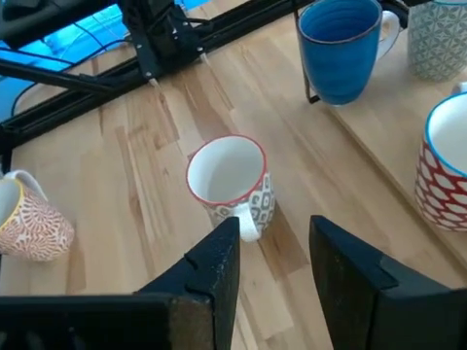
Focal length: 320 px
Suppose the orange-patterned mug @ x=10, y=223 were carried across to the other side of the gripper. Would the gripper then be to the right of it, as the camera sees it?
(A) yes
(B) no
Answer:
B
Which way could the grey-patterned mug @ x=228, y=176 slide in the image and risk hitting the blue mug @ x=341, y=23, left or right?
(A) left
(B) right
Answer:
B
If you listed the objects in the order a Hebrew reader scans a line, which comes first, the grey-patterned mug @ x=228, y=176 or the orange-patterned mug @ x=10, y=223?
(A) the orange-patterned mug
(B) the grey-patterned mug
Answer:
B
